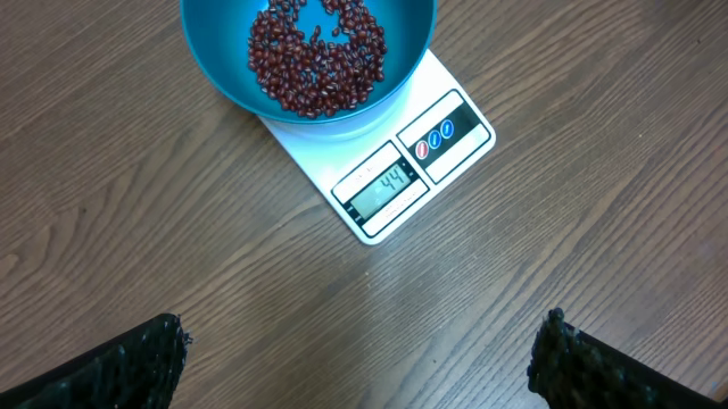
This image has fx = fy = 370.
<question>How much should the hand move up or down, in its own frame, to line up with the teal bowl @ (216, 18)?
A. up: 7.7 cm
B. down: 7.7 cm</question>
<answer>A</answer>
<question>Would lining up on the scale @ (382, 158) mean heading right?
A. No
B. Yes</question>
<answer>B</answer>
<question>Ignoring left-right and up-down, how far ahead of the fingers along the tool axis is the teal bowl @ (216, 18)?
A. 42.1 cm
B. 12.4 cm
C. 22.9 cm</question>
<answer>C</answer>
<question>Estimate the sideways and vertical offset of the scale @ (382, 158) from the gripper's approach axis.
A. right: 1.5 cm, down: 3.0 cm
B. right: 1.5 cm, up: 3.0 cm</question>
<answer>A</answer>
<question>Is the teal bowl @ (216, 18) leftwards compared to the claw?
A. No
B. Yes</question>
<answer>B</answer>
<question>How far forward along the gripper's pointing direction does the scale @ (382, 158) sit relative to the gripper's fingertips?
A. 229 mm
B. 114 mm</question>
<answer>A</answer>
